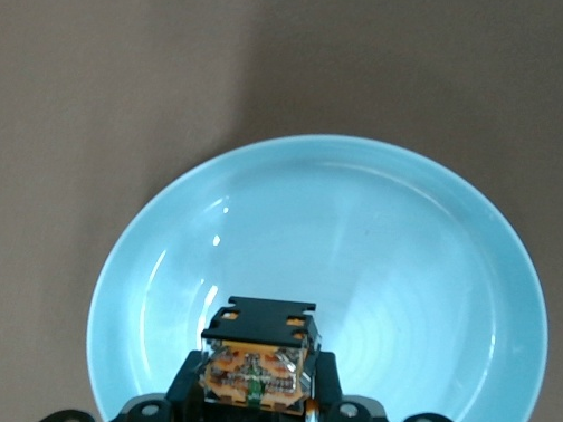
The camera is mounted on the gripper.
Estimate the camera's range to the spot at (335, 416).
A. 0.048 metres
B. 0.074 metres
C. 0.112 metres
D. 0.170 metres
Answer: C
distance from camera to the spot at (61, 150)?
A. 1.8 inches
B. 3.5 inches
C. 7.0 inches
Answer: C
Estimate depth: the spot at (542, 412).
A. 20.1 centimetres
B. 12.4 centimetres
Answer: A
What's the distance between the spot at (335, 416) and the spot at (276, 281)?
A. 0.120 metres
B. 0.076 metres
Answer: B
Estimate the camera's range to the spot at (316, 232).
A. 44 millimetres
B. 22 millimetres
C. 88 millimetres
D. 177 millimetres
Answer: D
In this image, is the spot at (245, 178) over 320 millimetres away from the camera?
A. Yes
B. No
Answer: B
